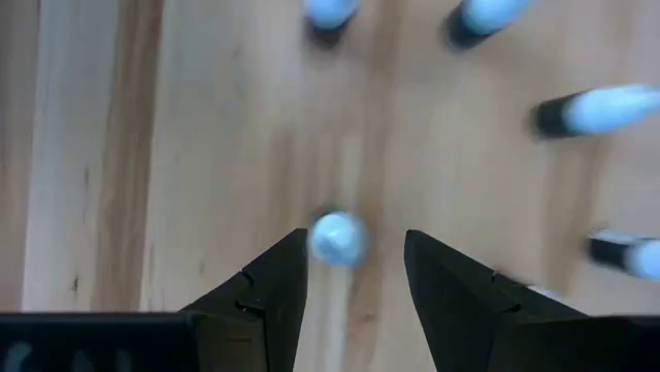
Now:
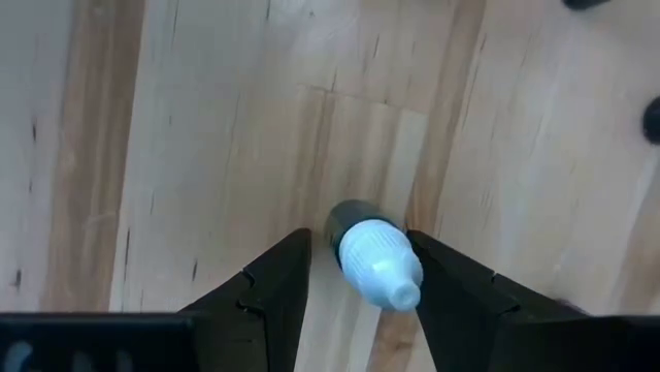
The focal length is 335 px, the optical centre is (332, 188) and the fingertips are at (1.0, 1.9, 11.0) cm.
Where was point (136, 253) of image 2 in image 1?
[159, 262]
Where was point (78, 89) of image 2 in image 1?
[115, 145]
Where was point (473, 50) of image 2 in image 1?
[390, 88]
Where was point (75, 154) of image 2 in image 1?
[114, 189]
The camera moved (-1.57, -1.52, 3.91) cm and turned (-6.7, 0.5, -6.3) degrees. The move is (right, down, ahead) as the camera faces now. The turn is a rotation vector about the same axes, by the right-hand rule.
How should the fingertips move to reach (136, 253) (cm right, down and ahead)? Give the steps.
Same point in image 1: (159, 262)
Lens distortion: small
Without the rotation = (159, 262) rotated by (6.7, -0.5, 6.3) degrees = (153, 203)
Shift in y = 203 - 253 = -50 px
Pixels from centre = 203 - 188 = 15 px
Depth = (focal length * move down - pixels from centre * move ahead) / shift = (335 * (-1.52) - 15 * 3.91) / (-50) = (-509.2 - 58.65) / (-50) = -567.85 / (-50) = 11.4 cm
Right of the camera = (x - centre x) * depth / focal length = (136 - 332) * 11.4 / 335 = -6.7 cm
Down from the camera = (y - centre y) * depth / focal length = (253 - 188) * 11.4 / 335 = 2.2 cm
From the fingertips = (right, down, depth) - fingertips = (-6.7, 2.2, 11.4) - (1.0, 1.9, 11.0) = (-7.7, 0.3, 0.4) cm
Would the fingertips close on that exact spot? no
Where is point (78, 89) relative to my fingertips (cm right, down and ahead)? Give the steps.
Same point in image 1: (115, 145)
Lens distortion: small
Without the rotation = (115, 145) rotated by (6.7, -0.5, 6.3) degrees = (113, 79)
Shift in x = 113 - 78 = 35 px
Pixels from centre = 113 - 332 = -219 px
Depth = (focal length * move right - pixels from centre * move ahead) / shift = (335 * (-1.57) - (-219) * 3.91) / 35 = (-525.95 - (-856.29)) / 35 = 330.34 / 35 = 9.4 cm
Right of the camera = (x - centre x) * depth / focal length = (78 - 332) * 9.4 / 335 = -7.1 cm
Down from the camera = (y - centre y) * depth / focal length = (89 - 188) * 9.4 / 335 = -2.8 cm
From the fingertips = (right, down, depth) - fingertips = (-7.1, -2.8, 9.4) - (1.0, 1.9, 11.0) = (-8.1, -4.7, -1.6) cm
Would the fingertips close on that exact spot? no
